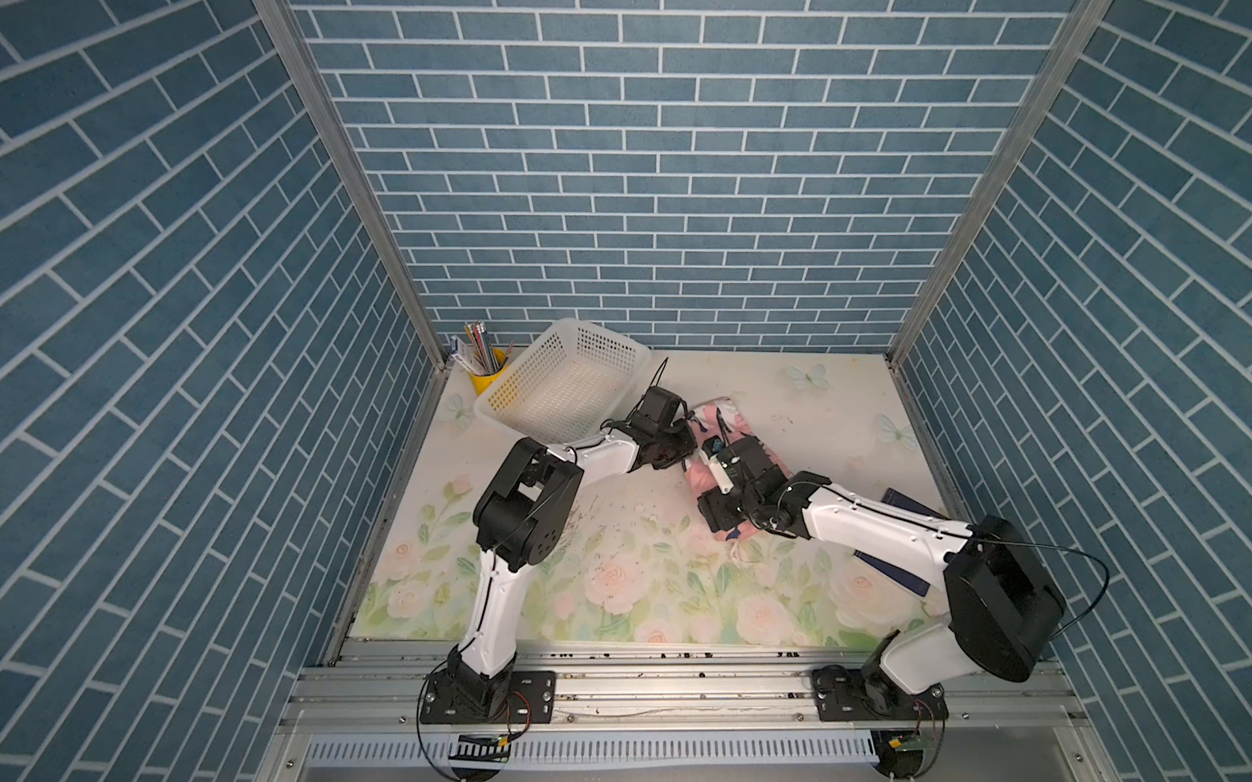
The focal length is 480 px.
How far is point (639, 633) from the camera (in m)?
0.81
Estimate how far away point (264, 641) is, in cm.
69.5
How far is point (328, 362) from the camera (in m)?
0.83
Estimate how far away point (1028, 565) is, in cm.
46.0
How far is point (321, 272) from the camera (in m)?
0.82
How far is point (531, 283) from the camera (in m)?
1.09
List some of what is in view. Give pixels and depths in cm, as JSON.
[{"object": "white plastic mesh basket", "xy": [576, 384], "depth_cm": 116.8}, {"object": "aluminium base rail", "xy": [748, 691], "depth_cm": 76.6}, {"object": "yellow metal pencil cup", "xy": [480, 385], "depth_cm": 105.9}, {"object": "striped pencil bundle", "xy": [490, 361], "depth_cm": 107.0}]
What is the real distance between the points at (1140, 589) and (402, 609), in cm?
112.3
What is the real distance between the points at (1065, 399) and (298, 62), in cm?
132.1
